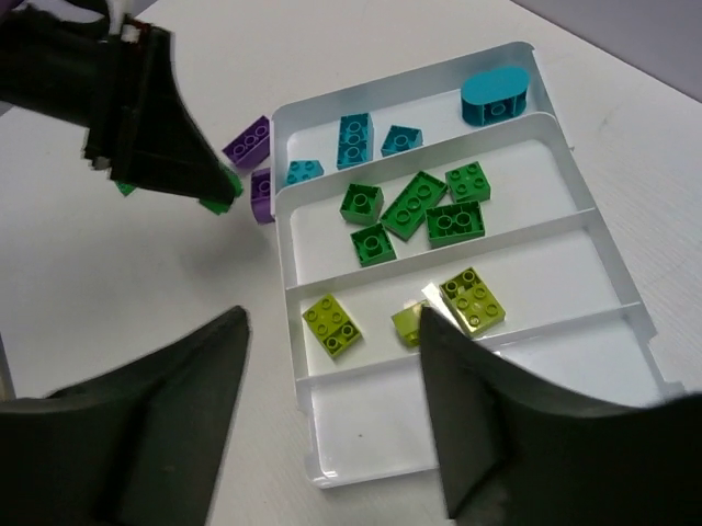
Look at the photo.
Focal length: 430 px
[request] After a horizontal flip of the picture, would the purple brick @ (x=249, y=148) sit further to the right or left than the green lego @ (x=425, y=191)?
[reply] Right.
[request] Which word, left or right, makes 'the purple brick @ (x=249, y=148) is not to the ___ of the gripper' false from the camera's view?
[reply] Left.
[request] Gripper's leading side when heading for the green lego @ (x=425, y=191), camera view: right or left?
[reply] Right.
